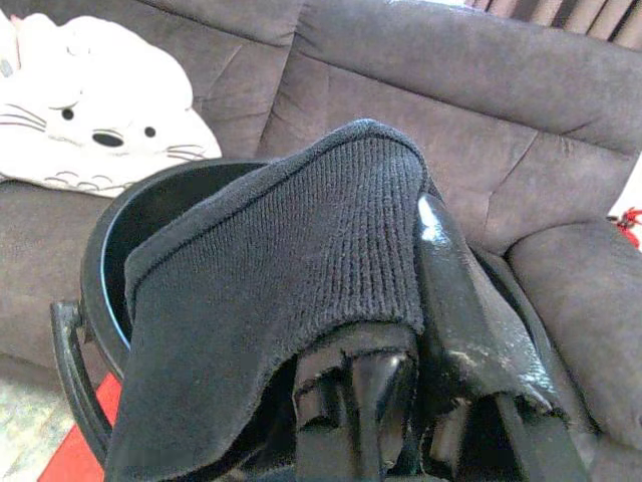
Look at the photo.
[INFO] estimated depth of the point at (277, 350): 6.3cm
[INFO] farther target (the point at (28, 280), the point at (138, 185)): the point at (28, 280)
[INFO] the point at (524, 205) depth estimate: 96.1cm
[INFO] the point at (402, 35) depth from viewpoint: 92.1cm
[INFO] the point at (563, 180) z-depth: 94.8cm
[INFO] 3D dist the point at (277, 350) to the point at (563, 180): 106.5cm
